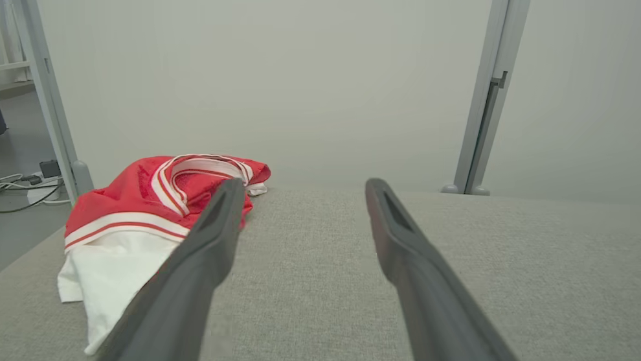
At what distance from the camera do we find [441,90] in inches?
25.79

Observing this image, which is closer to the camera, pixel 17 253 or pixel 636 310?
pixel 636 310

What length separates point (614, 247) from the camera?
0.338 m

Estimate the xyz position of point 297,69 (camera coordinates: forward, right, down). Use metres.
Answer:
(0.665, -0.050, -0.236)

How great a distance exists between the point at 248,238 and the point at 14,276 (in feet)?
0.770

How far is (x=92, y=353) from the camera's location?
0.218 metres

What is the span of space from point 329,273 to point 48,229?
1.172 meters

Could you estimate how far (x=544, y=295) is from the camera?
0.274 m

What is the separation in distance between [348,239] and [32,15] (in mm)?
880

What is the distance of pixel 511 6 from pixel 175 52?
2.256ft

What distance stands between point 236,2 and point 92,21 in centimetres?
33.7

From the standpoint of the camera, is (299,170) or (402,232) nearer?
(402,232)

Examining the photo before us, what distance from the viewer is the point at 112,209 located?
0.923 feet

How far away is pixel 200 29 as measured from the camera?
64.6 centimetres

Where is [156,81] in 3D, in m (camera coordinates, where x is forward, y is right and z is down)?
(0.707, -0.380, -0.227)

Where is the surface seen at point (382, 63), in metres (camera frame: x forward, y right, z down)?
(0.642, 0.127, -0.240)

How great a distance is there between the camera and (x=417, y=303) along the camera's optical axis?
0.069m

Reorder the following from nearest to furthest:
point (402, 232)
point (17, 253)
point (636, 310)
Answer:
point (402, 232), point (636, 310), point (17, 253)

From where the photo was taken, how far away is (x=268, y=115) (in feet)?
2.351

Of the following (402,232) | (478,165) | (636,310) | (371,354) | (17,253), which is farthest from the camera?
(17,253)

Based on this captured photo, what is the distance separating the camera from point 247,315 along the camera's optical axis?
10.02 inches

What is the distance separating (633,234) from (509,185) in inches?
15.12

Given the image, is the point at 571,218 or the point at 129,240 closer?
the point at 129,240
